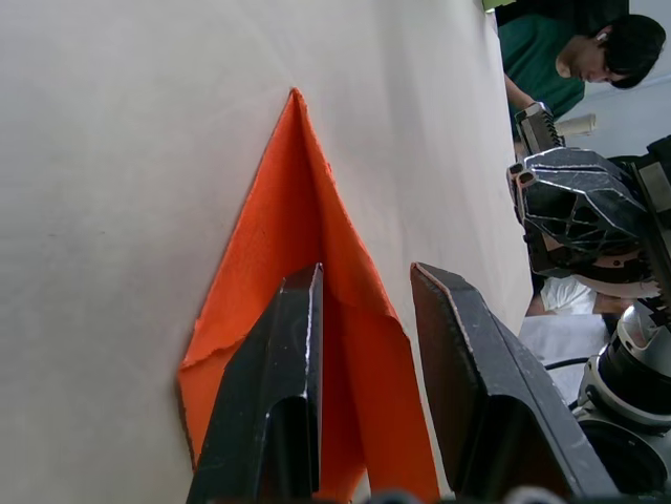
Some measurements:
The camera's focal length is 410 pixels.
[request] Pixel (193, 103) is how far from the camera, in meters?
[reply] 0.109 meters.
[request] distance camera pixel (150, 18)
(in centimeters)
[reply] Around 10.0 centimeters.
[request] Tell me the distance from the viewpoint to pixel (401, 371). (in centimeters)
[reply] I'd estimate 10.0 centimeters.
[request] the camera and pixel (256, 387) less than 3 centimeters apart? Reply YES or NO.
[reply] NO
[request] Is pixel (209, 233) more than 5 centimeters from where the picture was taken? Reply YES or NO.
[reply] YES
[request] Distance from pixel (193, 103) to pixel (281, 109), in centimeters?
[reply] 3.9 centimeters or so.
